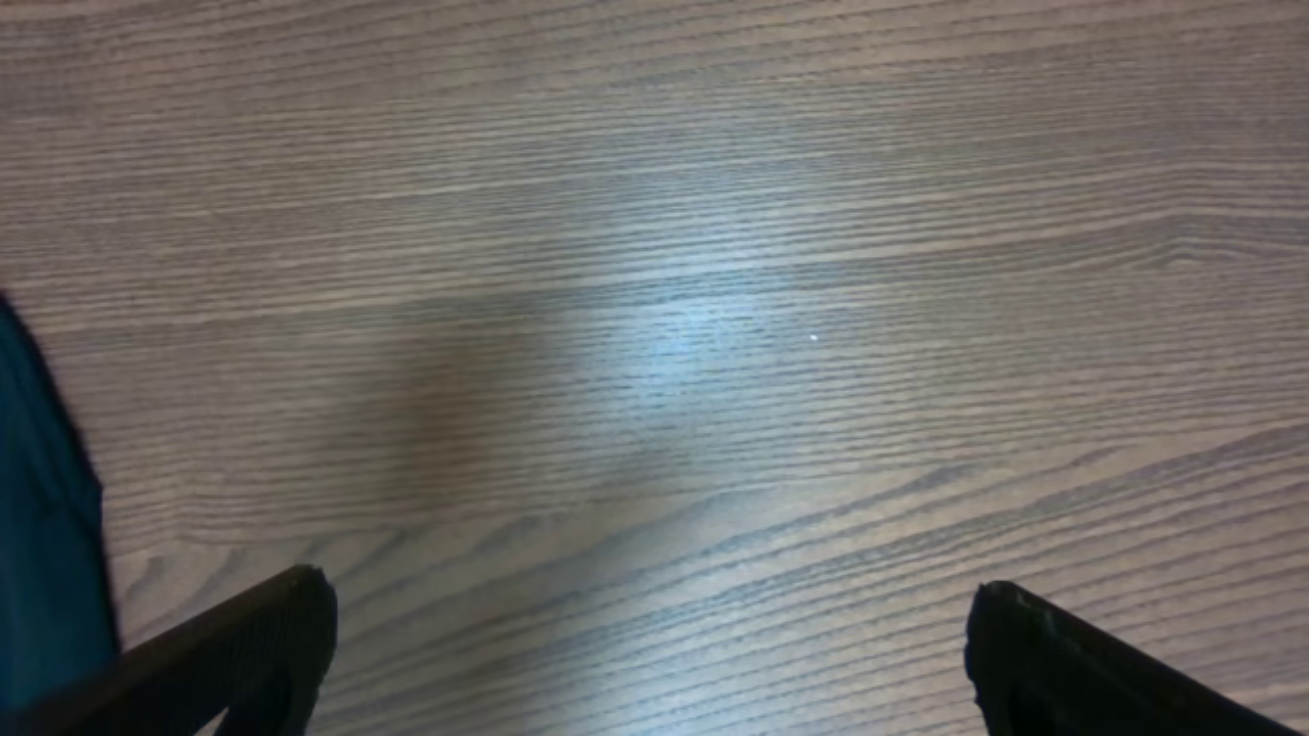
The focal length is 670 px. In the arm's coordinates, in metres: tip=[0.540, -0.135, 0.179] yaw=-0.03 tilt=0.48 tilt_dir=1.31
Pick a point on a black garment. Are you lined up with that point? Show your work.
Black garment: at (56, 614)
Going straight down, the gripper lands at: (603, 454)
Gap right in the picture ~ -0.206 m
Gap up in the picture ~ -0.059 m
Picture right, in the arm's axes = (cos(yaw), sin(yaw)) = (cos(-0.03), sin(-0.03)) = (1.000, -0.030)
Picture up, in the arm's axes = (-sin(yaw), cos(yaw)) = (0.030, 1.000)
Move = gap right * picture right + gap up * picture up = -0.206 * (1.000, -0.030) + (-0.059) * (0.030, 1.000) = (-0.208, -0.053) m
Target = tip + move = (0.540, -0.135) + (-0.208, -0.053) = (0.332, -0.188) m
Length of the move = sqrt((-0.208)**2 + (-0.053)**2) = 0.215 m
Lined up (within 0.02 m)? 0.215 >= 0.02, so no
